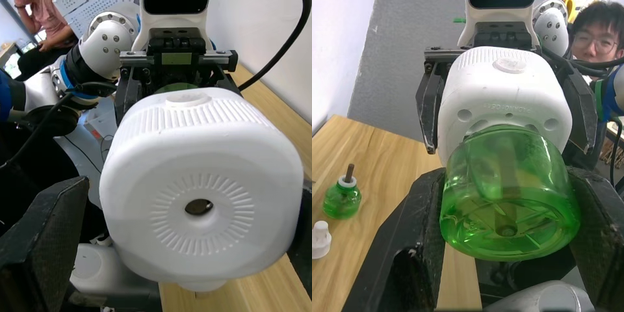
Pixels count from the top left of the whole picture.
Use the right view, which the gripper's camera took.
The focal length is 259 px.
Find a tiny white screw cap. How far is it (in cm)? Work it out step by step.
Position in the image: (317, 239)
Endpoints: (312, 258), (323, 221)
Size in pixels = √((323 − 312)² + (258 − 221)²) = 39 px
Real size ≈ 4.3 cm
Distance from the camera = focal length × real size ÷ size in pixels = 259 × 4.3 ÷ 39 = 28.6 cm
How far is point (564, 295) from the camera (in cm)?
38.8
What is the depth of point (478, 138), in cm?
8.6
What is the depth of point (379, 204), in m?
0.386
